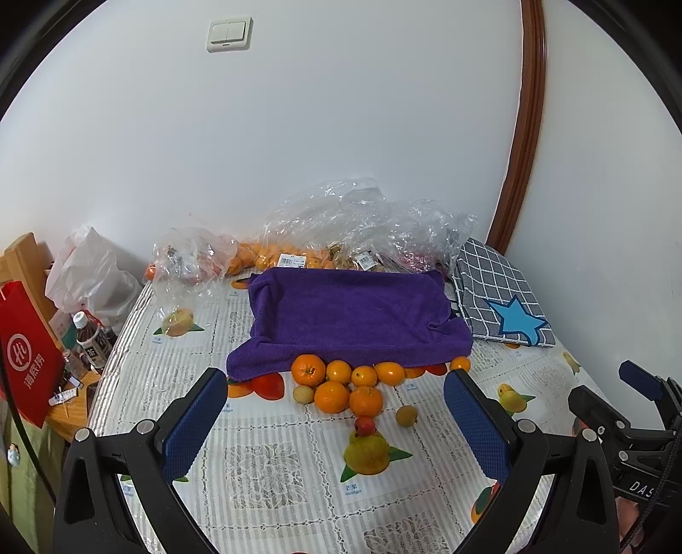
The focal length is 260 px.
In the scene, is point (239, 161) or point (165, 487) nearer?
point (165, 487)

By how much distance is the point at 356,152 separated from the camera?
1.745ft

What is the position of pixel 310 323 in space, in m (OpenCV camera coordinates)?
(-0.042, 0.045, 0.415)

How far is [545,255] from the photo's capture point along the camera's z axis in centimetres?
56.5

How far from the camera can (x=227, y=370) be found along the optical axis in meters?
0.308

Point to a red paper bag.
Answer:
[26, 354]

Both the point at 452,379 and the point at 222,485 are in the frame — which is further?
the point at 222,485

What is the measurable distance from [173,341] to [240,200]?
0.347 m

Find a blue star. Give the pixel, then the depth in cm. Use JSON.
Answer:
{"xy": [507, 309], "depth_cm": 48.5}

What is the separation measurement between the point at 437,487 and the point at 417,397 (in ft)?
0.430

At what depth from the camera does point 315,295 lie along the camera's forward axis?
479 mm

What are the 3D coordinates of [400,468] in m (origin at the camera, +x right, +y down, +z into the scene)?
(0.070, 0.189, 0.236)

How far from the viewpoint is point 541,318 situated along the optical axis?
458 mm

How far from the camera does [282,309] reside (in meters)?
0.437

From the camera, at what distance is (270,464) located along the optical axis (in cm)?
22.5

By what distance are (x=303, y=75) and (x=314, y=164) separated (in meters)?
0.214

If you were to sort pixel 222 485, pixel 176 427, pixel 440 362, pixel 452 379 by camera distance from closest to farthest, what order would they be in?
pixel 176 427
pixel 452 379
pixel 222 485
pixel 440 362

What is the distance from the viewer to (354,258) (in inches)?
21.63

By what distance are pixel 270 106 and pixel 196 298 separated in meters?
0.415

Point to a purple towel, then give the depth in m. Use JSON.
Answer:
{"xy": [350, 311], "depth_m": 0.453}
